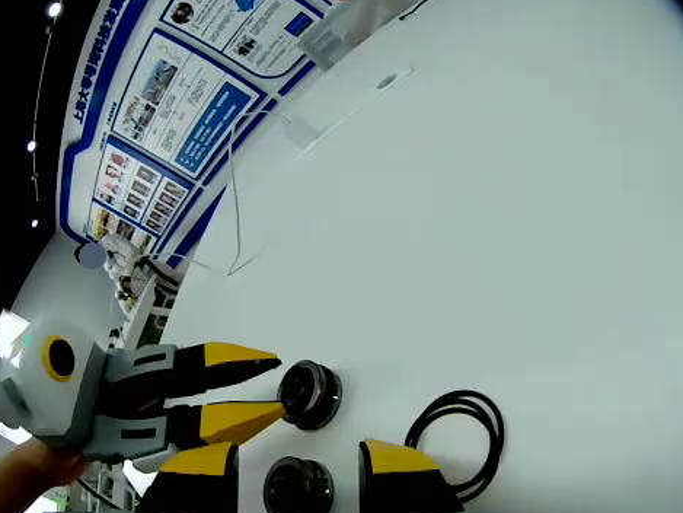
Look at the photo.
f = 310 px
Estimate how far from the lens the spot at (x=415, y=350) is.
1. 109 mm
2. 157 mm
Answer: 2. 157 mm
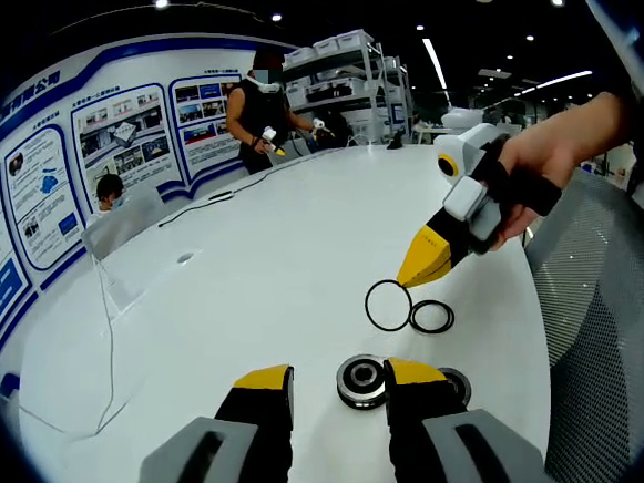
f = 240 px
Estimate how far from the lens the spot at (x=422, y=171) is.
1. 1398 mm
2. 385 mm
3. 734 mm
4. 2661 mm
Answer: 3. 734 mm
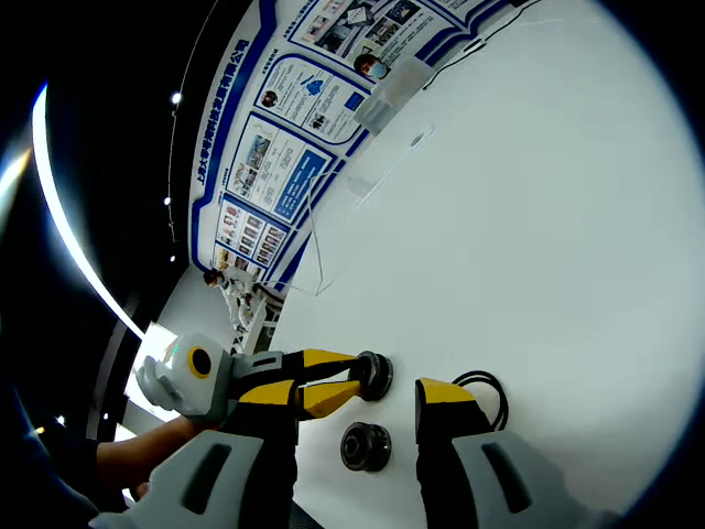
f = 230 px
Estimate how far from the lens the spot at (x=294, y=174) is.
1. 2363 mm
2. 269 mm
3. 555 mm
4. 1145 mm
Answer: 1. 2363 mm
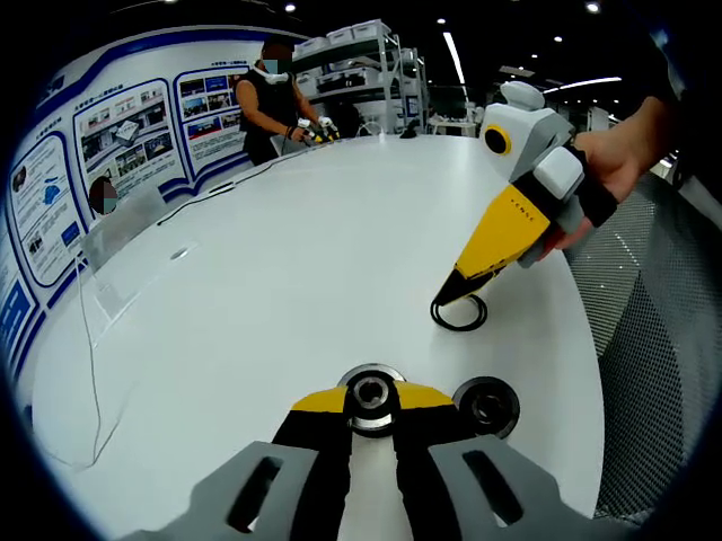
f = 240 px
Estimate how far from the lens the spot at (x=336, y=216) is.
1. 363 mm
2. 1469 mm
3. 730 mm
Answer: 1. 363 mm
